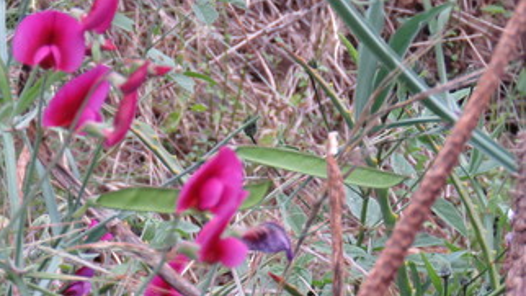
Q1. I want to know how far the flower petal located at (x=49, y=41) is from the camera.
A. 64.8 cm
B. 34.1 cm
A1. A

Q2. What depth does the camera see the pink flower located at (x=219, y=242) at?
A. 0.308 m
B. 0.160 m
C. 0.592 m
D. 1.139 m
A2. C

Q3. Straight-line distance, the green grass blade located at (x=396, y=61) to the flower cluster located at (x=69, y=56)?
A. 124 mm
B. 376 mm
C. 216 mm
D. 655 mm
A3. A

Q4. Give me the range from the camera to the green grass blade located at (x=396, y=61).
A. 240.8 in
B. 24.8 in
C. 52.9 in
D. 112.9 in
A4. B

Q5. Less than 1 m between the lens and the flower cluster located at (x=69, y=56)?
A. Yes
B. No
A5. A

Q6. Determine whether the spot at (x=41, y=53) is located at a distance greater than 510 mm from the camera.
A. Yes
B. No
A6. A

